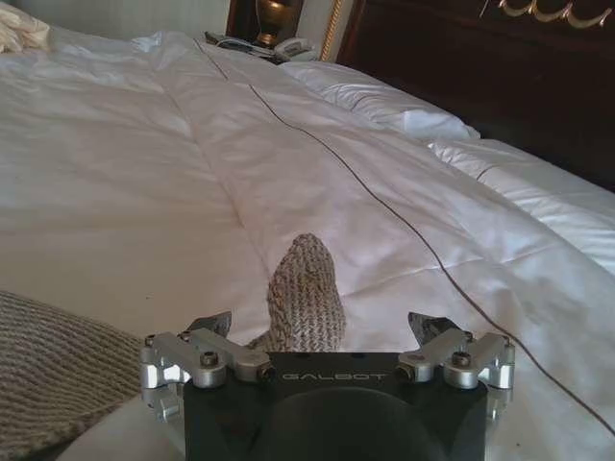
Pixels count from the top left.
> please estimate depth for pixel [550, 156]
Measure in cm. Leave out the unit.
114.4
> Quick one: pixel [190, 163] nearer the lens than pixel [32, 207]?
no
> Does pixel [33, 68] lie farther from the camera than pixel [203, 232]?
yes
> Say whether pixel [356, 256] is located less than 96 cm from the camera that shot this.
yes
> I want to know how far pixel [262, 264] is from the camera. Measure in cm. Leave out the unit.
40.9
